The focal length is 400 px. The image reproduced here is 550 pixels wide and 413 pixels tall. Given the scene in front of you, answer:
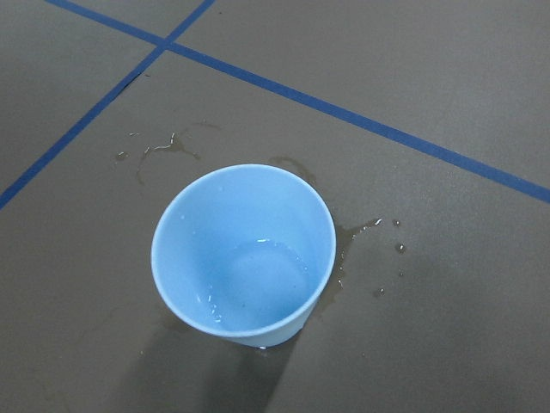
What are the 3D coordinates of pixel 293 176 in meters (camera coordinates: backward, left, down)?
(-0.177, -0.008, -0.013)

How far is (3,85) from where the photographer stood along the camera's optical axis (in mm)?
345

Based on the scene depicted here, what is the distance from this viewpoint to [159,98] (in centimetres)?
32.3

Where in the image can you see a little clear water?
(257, 280)

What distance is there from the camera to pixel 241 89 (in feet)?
1.047

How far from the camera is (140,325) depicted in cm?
23.5

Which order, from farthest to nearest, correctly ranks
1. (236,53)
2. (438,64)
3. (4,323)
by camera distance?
(236,53) → (438,64) → (4,323)

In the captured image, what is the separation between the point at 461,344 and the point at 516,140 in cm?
15.0

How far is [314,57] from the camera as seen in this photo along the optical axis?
1.081 feet

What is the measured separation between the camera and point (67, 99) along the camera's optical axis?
331 mm

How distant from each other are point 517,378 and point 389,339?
0.067 m

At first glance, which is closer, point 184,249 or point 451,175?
point 184,249

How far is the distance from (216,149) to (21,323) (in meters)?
0.168

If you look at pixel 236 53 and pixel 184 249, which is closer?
pixel 184 249

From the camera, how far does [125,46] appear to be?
35.7cm

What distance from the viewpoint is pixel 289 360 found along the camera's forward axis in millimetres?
220

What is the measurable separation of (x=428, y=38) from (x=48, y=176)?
1.051ft

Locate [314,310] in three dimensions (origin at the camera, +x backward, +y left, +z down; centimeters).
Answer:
(-23.2, -2.3, 6.1)
